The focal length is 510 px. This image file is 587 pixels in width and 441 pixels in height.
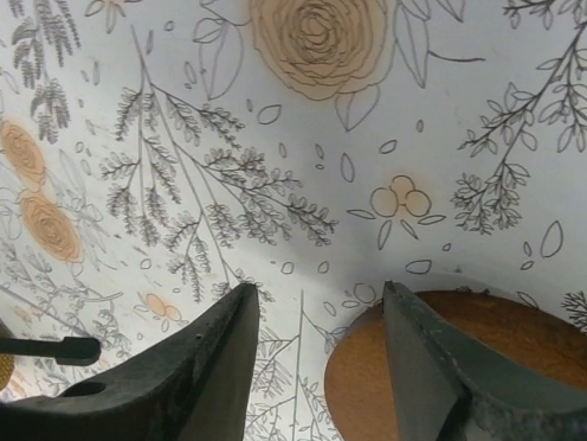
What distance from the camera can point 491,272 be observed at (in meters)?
0.139

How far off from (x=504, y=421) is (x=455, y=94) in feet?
0.286

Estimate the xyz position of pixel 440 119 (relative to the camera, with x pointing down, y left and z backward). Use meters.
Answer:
(-0.025, -0.036, -0.124)

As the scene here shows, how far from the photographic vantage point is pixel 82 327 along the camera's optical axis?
0.294 meters

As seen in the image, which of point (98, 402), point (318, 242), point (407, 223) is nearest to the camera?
point (98, 402)

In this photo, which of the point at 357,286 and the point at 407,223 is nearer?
the point at 407,223

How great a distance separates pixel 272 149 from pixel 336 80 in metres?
0.033

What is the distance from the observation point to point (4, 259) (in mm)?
298

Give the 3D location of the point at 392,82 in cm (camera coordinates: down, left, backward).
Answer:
(-3.4, -2.5, -12.6)

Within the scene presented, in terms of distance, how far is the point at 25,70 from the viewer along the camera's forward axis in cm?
19.8

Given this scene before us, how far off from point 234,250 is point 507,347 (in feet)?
0.328

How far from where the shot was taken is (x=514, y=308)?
0.455ft

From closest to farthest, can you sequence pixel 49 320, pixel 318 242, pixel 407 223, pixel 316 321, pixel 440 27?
1. pixel 440 27
2. pixel 407 223
3. pixel 318 242
4. pixel 316 321
5. pixel 49 320

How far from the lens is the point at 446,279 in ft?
0.485

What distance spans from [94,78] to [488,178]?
13.5cm

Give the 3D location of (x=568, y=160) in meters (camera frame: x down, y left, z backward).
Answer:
(-0.014, -0.063, -0.113)

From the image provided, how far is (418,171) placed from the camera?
13.5 cm

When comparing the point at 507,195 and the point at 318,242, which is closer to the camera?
the point at 507,195

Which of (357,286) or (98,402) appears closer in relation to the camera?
(98,402)

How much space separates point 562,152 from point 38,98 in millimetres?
186

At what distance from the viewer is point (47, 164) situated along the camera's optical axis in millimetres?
224

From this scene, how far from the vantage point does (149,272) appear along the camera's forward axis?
8.96 inches

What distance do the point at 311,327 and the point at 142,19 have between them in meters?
0.118
